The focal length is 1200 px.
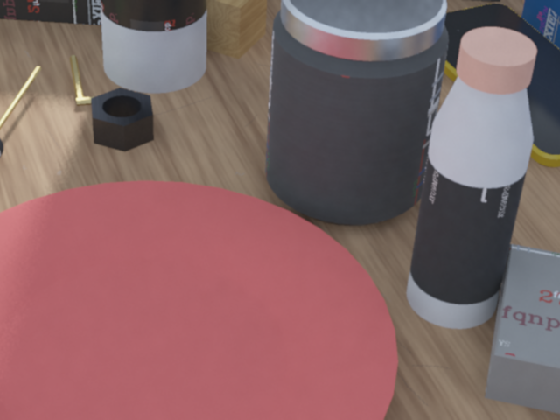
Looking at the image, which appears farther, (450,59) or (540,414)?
(450,59)

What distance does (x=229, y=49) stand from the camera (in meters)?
0.716

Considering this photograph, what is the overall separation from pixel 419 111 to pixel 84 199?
0.547 feet

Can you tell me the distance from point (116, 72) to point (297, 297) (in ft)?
0.688

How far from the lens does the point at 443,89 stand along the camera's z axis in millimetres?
702

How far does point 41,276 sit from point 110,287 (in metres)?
0.032

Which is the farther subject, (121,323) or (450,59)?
(450,59)

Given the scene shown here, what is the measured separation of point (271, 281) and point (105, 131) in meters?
0.142

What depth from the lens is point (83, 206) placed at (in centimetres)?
58.0

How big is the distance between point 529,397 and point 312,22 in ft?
0.620

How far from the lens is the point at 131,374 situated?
20.00 inches

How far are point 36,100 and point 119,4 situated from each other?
0.073 m

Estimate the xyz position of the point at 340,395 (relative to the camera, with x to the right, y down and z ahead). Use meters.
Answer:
(0.025, 0.077, 0.494)

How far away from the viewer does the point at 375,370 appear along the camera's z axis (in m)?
0.503

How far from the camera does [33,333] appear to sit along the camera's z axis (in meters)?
0.524

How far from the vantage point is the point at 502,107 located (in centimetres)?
47.8

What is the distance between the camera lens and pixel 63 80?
0.690m

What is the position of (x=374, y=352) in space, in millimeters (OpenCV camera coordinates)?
(40, 61, 511)

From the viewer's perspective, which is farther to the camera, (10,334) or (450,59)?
(450,59)

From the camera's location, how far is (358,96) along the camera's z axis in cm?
54.4

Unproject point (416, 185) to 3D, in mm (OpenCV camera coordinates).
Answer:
(68, -12, 595)
